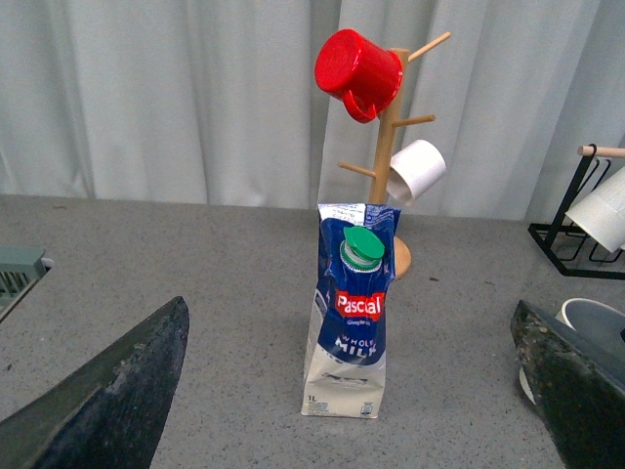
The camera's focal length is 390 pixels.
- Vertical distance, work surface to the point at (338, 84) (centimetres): 26.3
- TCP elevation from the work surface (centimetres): 27.5
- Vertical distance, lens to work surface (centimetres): 34.9
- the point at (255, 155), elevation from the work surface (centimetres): 9.8
